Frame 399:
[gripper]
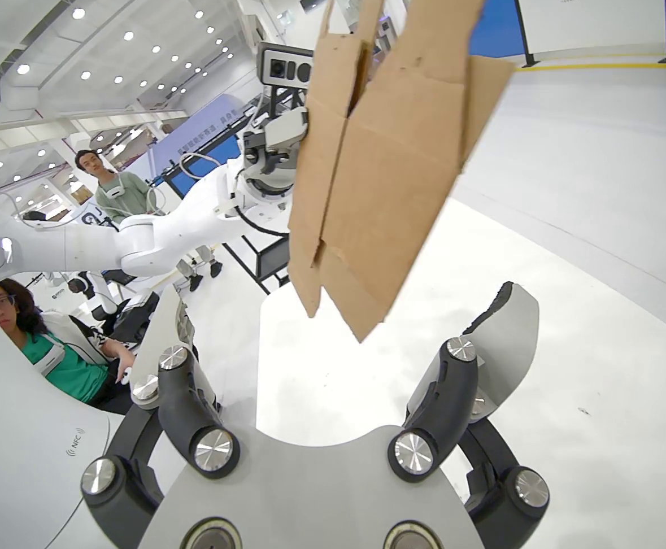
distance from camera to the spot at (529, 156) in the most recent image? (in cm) 172.7 cm
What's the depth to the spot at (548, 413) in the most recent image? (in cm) 30.9 cm
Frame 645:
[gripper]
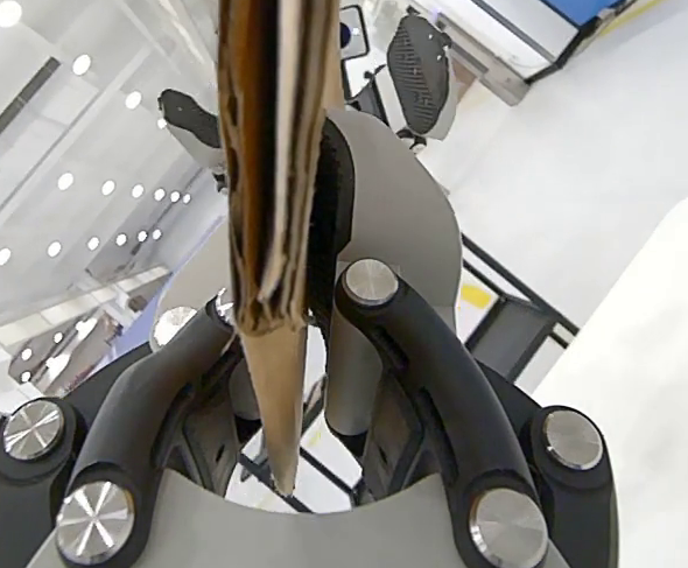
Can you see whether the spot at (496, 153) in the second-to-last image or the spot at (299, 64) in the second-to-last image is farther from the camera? the spot at (496, 153) in the second-to-last image
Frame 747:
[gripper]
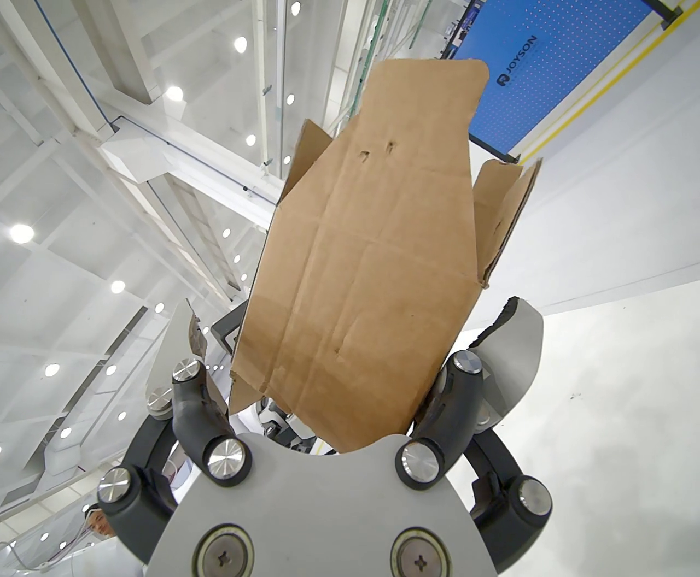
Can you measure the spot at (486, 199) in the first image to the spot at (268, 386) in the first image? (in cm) 172.9 cm
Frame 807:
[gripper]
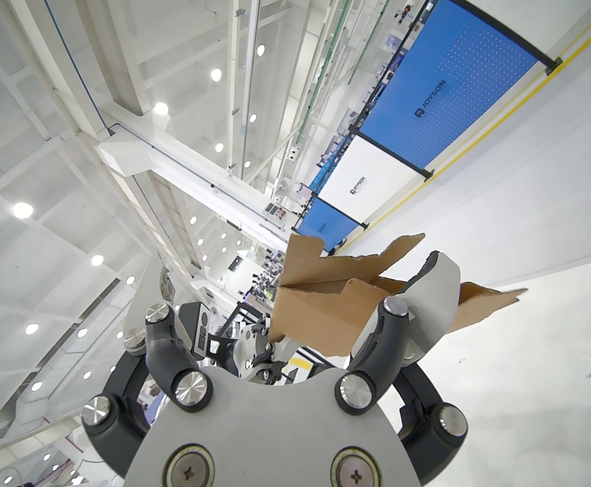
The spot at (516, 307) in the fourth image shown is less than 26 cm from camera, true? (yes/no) no
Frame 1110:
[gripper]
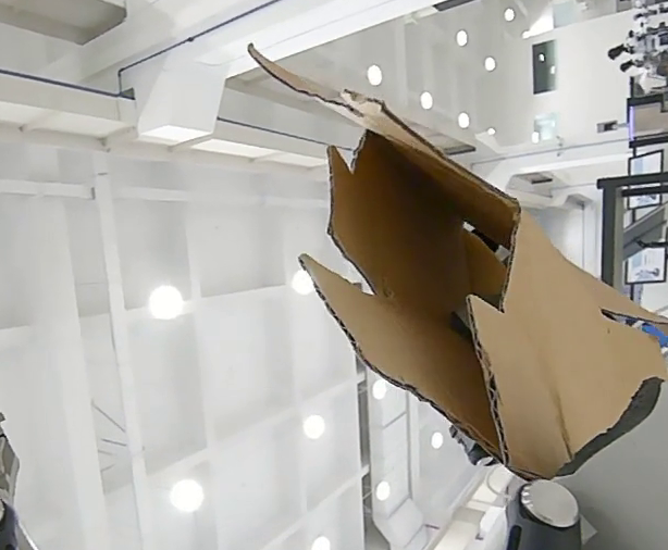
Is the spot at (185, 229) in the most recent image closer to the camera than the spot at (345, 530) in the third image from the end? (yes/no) no
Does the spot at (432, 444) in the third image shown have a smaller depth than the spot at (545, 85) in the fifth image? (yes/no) yes
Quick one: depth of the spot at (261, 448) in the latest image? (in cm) 439.3 cm
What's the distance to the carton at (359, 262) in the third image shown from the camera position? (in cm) 10.7 cm
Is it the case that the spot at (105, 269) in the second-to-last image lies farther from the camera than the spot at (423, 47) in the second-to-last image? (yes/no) yes
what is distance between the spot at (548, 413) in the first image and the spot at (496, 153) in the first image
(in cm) 215.9 cm
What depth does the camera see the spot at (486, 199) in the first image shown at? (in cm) 171.0 cm
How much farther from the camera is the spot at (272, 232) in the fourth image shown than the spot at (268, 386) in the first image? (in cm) 335.4 cm
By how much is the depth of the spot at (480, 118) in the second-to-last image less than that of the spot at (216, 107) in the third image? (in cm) 180.2 cm
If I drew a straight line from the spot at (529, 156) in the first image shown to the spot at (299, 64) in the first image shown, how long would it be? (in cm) 203.3 cm
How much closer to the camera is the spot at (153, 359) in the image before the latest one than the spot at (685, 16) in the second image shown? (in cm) 267.5 cm
